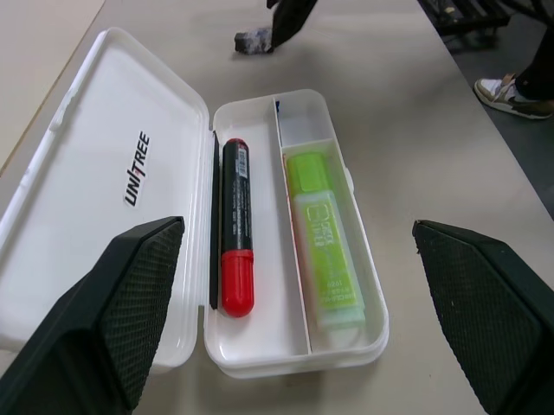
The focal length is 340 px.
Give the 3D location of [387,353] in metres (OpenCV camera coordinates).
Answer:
(0.049, 0.065, 0.152)

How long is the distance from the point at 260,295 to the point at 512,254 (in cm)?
12.6

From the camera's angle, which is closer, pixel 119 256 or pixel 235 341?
pixel 119 256

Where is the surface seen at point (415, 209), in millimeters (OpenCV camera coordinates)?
(81, 0, 198)

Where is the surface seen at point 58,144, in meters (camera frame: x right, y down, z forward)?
(-0.087, -0.026, 0.134)

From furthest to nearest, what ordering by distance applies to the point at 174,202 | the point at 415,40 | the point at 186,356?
1. the point at 415,40
2. the point at 174,202
3. the point at 186,356

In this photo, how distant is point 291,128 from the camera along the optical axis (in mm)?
254

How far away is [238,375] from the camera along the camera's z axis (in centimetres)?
14.9

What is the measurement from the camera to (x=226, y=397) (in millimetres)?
153

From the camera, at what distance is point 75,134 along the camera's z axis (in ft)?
0.47

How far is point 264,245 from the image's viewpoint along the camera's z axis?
19.6cm

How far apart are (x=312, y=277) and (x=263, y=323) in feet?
0.11

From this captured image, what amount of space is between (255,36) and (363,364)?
0.30 metres

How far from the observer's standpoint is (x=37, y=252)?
0.362 feet

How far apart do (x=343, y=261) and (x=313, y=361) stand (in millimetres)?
49

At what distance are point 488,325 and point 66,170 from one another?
5.77 inches

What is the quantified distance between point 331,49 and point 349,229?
212 millimetres

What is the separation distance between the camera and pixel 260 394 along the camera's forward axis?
0.497 ft

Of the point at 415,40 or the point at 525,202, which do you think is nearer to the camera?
the point at 525,202

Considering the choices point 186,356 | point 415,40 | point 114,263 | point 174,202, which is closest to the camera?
point 114,263

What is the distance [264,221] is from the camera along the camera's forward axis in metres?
0.21

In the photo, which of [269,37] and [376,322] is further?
[269,37]

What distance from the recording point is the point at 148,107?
0.20 m
